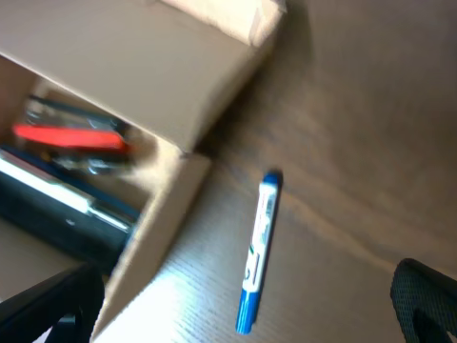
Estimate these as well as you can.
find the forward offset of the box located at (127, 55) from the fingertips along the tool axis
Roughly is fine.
0.16 m
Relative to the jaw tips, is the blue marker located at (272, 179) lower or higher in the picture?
higher
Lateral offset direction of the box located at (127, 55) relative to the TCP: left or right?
left
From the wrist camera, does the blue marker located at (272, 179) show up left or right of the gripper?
right
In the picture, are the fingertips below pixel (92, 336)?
no
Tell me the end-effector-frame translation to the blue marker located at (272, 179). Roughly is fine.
right: 0.02 m / down: 0.05 m / forward: 0.18 m
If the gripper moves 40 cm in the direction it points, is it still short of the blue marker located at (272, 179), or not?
no
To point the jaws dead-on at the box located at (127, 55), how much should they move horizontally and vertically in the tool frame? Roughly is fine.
left: 0.09 m / up: 0.05 m
